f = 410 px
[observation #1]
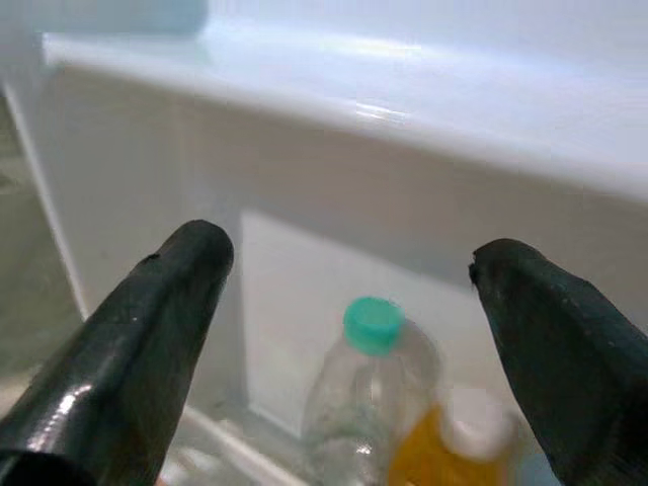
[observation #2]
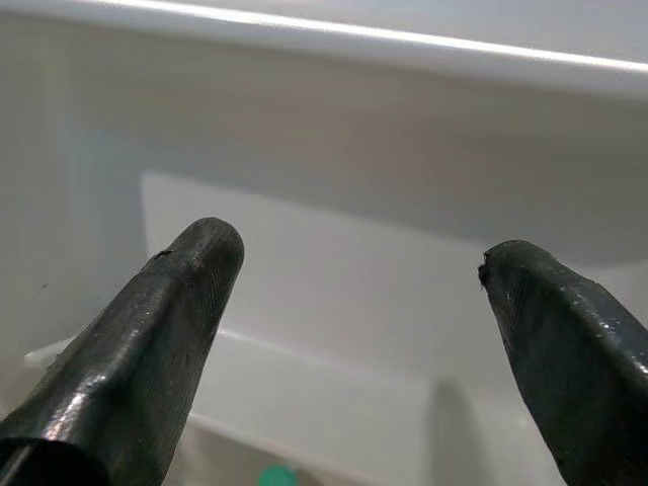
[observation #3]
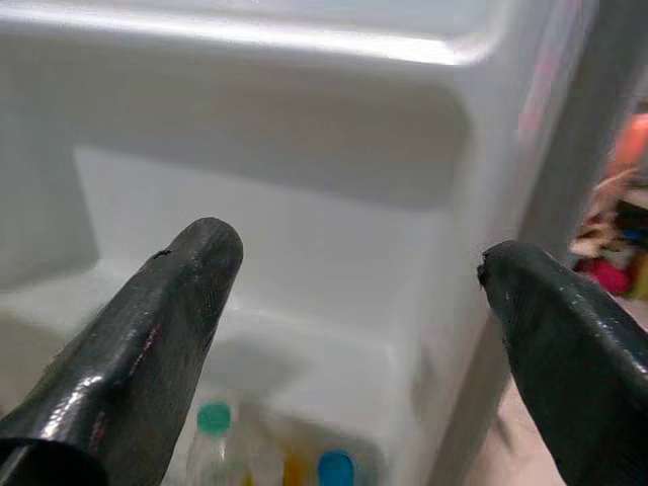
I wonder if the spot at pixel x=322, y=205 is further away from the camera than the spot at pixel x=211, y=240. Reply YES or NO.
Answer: YES
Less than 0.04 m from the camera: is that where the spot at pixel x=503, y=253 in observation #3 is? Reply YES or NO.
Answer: NO
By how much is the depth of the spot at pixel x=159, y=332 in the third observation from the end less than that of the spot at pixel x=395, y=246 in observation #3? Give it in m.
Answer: 0.15 m
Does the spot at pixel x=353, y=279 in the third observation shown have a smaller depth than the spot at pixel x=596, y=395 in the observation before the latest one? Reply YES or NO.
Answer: NO
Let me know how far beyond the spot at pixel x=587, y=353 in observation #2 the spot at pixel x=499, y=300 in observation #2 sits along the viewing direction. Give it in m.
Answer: 0.03 m
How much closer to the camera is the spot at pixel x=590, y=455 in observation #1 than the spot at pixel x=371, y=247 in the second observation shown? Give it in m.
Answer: 0.12 m
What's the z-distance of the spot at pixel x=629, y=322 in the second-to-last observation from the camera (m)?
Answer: 0.06 m
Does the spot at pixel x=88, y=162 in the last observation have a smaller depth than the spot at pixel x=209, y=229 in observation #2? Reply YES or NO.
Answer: NO
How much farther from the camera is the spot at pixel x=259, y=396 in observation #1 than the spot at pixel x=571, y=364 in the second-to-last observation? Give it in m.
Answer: 0.26 m
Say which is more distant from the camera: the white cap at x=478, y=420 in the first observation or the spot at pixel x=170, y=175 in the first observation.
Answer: the spot at pixel x=170, y=175 in the first observation
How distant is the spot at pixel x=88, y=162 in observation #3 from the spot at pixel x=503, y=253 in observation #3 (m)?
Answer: 0.27 m
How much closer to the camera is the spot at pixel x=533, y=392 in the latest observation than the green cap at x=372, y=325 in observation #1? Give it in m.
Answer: 0.11 m
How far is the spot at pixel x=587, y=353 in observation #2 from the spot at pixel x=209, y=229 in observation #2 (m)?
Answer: 0.08 m
